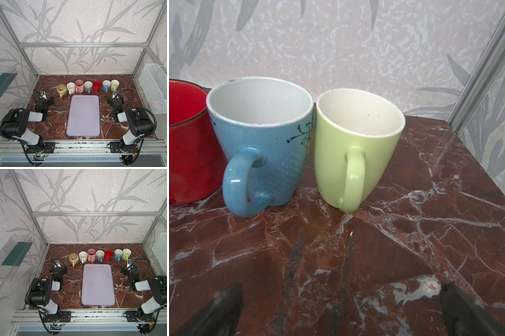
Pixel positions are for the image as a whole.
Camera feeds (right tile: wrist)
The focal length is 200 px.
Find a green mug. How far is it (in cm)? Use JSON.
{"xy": [355, 147], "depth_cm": 15.8}
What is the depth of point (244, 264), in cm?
17.5
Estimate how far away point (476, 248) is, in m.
0.226
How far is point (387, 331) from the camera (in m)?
0.158
